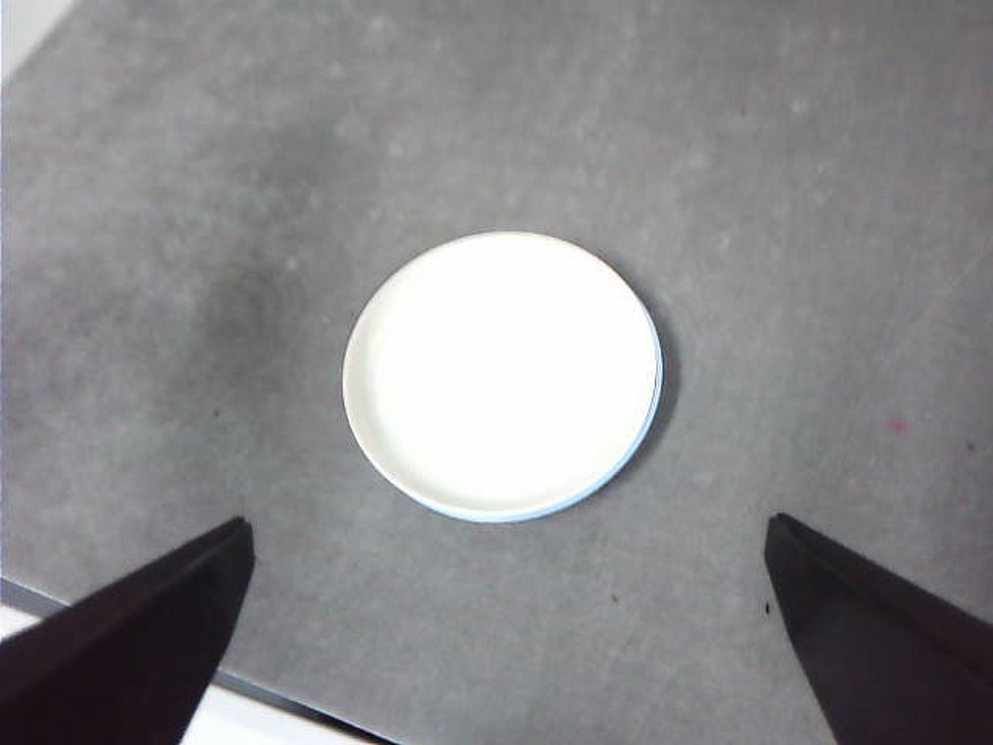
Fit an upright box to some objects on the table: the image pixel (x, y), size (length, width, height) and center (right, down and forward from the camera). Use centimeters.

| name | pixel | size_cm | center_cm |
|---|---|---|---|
| white plate | [492, 376] | [20.8, 20.0, 2.3] | [0.1, -0.1, 47.0] |

